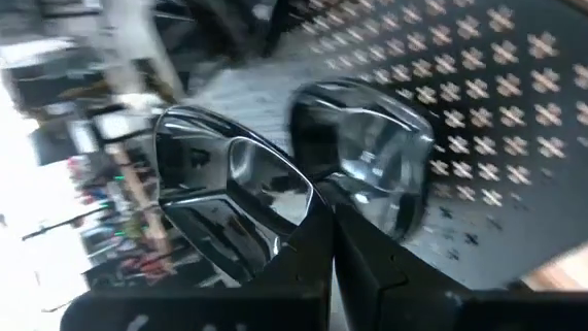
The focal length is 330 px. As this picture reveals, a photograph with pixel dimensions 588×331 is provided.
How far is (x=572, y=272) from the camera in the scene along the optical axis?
0.243 metres

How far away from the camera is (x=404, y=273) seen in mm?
62

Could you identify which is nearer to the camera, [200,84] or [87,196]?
[200,84]

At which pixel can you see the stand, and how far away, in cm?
(511, 88), 11.1 cm

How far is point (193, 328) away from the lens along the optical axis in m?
0.036

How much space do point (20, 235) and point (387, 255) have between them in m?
4.073

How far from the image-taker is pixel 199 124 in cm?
13.6

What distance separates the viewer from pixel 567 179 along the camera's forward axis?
0.348ft

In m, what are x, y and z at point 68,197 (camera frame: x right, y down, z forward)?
(-2.212, 0.314, 3.335)

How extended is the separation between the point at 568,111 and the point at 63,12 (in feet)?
15.782

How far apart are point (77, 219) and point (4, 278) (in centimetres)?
72.7

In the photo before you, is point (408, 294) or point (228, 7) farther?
point (228, 7)

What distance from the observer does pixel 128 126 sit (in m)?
3.692

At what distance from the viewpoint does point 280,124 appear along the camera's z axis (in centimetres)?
25.7

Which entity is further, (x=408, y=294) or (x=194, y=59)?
(x=194, y=59)

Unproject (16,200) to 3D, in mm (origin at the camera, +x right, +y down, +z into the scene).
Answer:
(-2617, 331, 3227)

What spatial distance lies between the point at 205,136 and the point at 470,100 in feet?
0.346

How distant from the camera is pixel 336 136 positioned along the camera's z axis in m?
0.162
